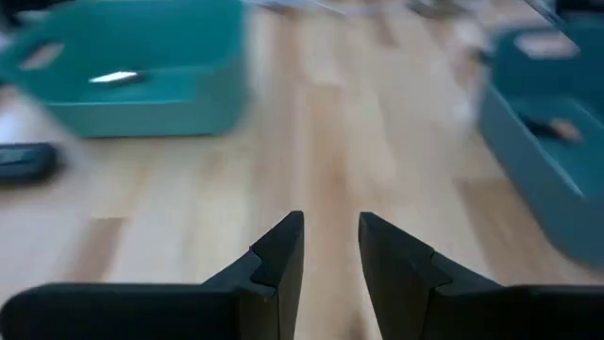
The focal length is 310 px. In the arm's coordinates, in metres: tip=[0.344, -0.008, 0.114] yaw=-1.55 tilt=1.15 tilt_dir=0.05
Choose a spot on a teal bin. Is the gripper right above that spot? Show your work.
Teal bin: at (173, 41)
Where the gripper would land: (333, 331)
Gap right in the image ≈ -0.163 m
Gap up in the image ≈ 0.287 m
Image right, in the arm's axes = (cos(yaw), sin(yaw)) = (cos(-1.55), sin(-1.55)) = (0.021, -1.000)
Image up, in the arm's axes = (-sin(yaw), cos(yaw)) = (1.000, 0.021)
Move = gap right · image right + gap up · image up = -0.163 · (0.021, -1.000) + 0.287 · (1.000, 0.021) = (0.284, 0.169) m
Goal = tip + move = (0.344, -0.008) + (0.284, 0.169) = (0.628, 0.161) m
Length of the move = √(0.284² + 0.169²) = 0.330 m
Lined up (within 0.02 m)? 0.330 ≥ 0.02, so no
